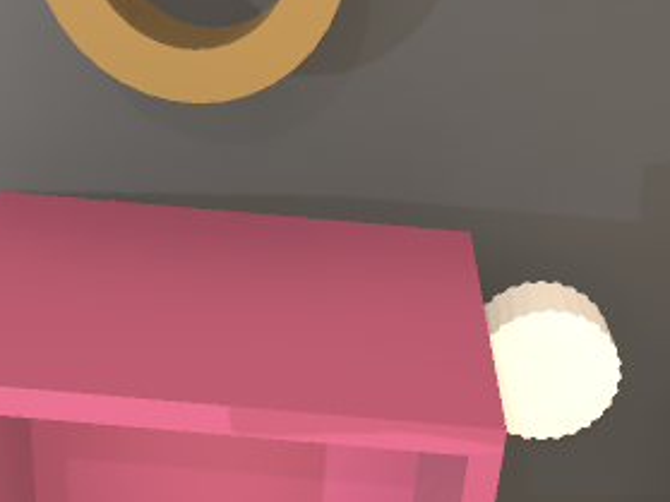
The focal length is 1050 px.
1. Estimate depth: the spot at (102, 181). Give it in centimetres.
~20.1 centimetres
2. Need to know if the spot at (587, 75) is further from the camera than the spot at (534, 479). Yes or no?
no
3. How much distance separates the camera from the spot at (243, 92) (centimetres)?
~17.4 centimetres
